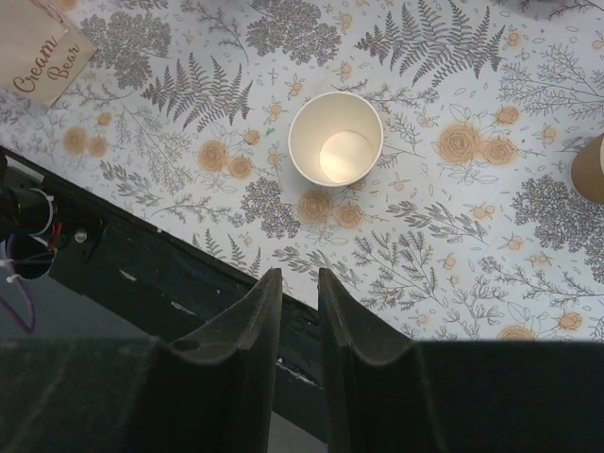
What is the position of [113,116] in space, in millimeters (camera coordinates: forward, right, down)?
(503, -258, -156)

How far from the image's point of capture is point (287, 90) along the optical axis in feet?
1.461

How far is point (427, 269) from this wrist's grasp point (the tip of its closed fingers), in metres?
0.291

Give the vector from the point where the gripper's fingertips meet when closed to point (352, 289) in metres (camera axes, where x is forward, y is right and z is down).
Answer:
(0.274, 0.058, 0.048)

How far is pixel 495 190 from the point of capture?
1.279ft

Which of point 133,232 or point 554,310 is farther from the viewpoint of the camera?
point 133,232

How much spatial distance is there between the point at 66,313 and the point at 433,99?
1.816 feet

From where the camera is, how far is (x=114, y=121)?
502 mm

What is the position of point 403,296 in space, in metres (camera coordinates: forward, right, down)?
(0.410, 0.112, 0.073)

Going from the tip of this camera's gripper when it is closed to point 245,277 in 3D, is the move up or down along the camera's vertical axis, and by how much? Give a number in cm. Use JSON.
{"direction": "down", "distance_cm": 3.9}

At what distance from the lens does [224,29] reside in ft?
1.531

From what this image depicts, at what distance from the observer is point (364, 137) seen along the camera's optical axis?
0.416 metres

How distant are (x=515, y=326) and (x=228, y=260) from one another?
328 mm

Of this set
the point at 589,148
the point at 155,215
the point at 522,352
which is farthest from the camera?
the point at 155,215

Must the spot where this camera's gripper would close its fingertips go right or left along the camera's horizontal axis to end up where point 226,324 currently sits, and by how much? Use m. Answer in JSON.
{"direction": "left", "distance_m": 0.017}

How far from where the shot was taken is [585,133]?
37.1 cm

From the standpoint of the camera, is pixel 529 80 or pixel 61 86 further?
pixel 61 86

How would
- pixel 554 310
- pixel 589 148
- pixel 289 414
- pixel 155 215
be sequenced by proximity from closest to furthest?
pixel 589 148
pixel 554 310
pixel 289 414
pixel 155 215

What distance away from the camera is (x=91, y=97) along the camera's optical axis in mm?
512

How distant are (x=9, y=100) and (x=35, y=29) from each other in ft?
0.555

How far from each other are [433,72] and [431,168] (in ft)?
0.350

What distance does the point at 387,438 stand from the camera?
0.167 feet

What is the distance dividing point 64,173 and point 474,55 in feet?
1.797

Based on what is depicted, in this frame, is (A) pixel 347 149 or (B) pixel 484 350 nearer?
(B) pixel 484 350

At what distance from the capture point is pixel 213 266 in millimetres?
465

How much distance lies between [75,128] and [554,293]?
631 millimetres

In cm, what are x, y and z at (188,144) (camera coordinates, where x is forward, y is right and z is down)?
(47.5, -14.6, -11.0)
